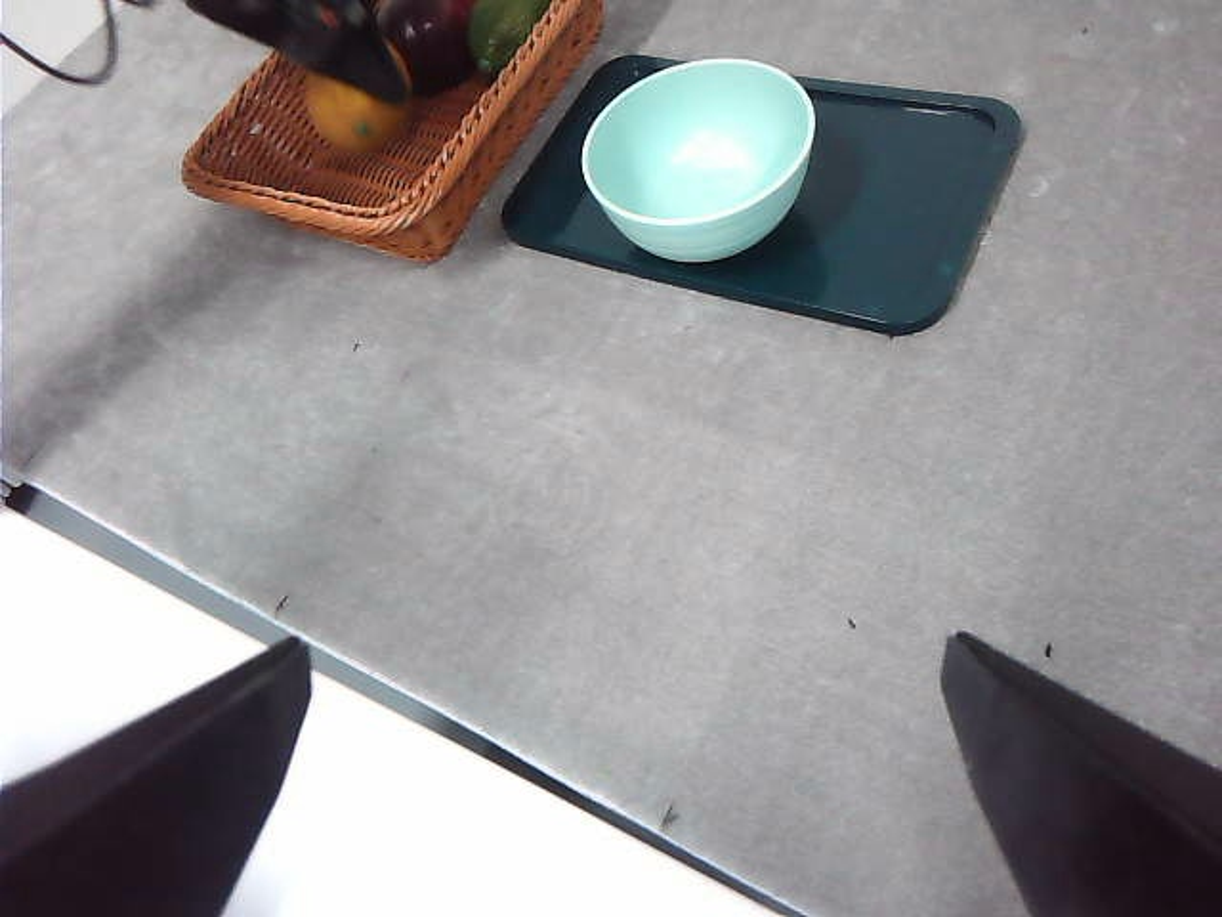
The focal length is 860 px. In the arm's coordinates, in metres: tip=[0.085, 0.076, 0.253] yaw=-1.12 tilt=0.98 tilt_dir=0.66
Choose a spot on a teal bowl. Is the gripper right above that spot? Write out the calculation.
Teal bowl: pixel (697, 153)
Spot straight below the gripper: (807, 885)
Error right in the image: about -0.020 m
Error up in the image: about 0.374 m
Image right, in the arm's axes = (cos(yaw), sin(yaw)) = (cos(-1.12), sin(-1.12)) = (0.436, -0.900)
Image up, in the arm's axes = (-sin(yaw), cos(yaw)) = (0.900, 0.436)
Move = error right * image right + error up * image up = -0.020 * (0.436, -0.900) + 0.374 * (0.900, 0.436) = (0.328, 0.181) m
Target = tip + move = (0.085, 0.076) + (0.328, 0.181) = (0.413, 0.257) m
Length of the move = sqrt(0.328^2 + 0.181^2) = 0.375 m
Lined up (within 0.02 m)? 0.375 >= 0.02, so no
